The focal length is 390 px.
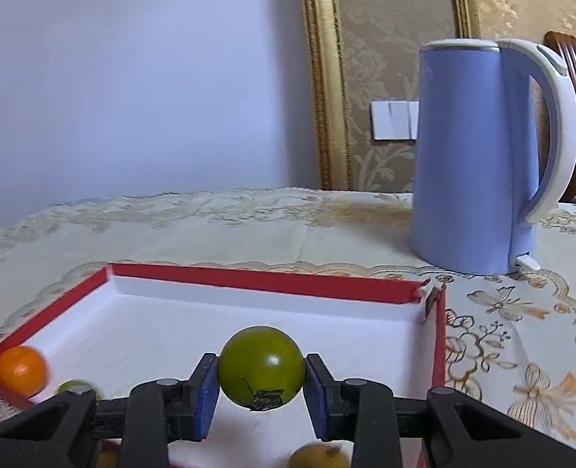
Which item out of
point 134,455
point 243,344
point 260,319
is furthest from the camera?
point 260,319

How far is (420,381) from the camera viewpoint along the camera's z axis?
0.784 feet

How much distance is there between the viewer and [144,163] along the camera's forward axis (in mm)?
1051

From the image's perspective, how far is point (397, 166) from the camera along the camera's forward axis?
936mm

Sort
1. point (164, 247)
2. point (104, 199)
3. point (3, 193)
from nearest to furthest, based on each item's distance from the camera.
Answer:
1. point (164, 247)
2. point (104, 199)
3. point (3, 193)

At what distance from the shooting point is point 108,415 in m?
0.079

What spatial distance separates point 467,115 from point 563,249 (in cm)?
22.5

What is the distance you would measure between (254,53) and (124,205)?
20.07 inches

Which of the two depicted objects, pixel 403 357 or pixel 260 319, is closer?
pixel 403 357

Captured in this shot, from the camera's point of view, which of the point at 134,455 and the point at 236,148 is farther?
the point at 236,148

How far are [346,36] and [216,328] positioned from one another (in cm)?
77.1

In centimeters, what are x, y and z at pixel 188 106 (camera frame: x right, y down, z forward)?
(-25.6, -34.1, 99.8)

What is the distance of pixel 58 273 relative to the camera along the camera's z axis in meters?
0.468

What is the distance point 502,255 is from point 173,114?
2.925ft

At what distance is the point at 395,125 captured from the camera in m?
0.897

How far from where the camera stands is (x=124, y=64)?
959mm

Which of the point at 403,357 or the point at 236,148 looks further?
the point at 236,148

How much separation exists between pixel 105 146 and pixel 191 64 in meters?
0.337

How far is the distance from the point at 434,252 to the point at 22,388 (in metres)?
0.403

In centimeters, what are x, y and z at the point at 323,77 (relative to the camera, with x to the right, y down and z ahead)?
(8.5, -35.6, 86.0)

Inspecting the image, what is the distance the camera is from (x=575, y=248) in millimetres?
415

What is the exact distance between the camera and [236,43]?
0.939 m

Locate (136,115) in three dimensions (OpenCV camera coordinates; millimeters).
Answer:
(-408, -330, 1007)
